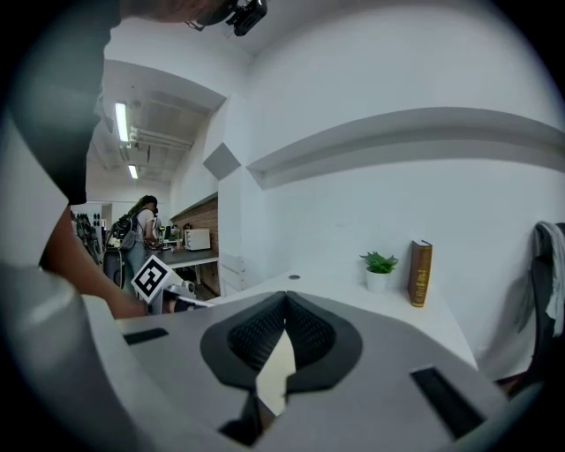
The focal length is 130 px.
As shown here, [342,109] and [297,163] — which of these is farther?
[297,163]

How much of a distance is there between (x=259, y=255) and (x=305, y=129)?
2.896ft

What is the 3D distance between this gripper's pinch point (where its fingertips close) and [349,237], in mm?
628

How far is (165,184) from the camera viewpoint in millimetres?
3615

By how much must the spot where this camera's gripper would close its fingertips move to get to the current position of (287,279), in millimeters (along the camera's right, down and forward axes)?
(20, 258, 633)

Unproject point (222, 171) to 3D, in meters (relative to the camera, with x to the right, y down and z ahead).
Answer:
(-0.525, -0.457, 1.022)

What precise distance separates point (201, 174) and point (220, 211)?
1.066 meters

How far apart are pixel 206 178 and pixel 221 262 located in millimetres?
1174

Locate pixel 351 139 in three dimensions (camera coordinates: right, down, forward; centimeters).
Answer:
(35.4, -45.5, 59.2)

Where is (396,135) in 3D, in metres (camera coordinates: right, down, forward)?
(0.543, -0.439, 0.458)

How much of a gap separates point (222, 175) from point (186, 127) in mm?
2572

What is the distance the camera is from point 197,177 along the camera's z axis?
181.8cm

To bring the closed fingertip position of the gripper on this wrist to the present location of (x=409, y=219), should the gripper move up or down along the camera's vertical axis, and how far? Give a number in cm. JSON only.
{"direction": "up", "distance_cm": 8.1}

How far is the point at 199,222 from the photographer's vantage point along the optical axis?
2.067 metres

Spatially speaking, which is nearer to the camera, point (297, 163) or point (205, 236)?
point (297, 163)

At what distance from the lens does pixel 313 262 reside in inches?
30.07

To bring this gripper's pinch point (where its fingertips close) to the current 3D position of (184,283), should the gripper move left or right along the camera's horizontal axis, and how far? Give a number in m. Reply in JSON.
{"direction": "left", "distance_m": 0.182}

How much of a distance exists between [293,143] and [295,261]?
0.707 metres

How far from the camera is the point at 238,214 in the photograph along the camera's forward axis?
2.978ft

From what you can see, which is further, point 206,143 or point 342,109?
point 206,143

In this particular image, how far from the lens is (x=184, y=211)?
2.454 meters

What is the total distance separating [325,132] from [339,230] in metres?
0.500

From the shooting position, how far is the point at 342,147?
64.0cm

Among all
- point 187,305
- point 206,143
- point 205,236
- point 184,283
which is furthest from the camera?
point 205,236

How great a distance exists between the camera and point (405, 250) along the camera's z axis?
0.470m

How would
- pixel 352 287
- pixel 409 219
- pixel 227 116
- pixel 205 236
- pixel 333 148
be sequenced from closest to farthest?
pixel 409 219
pixel 352 287
pixel 333 148
pixel 227 116
pixel 205 236

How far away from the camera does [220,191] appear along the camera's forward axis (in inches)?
43.55
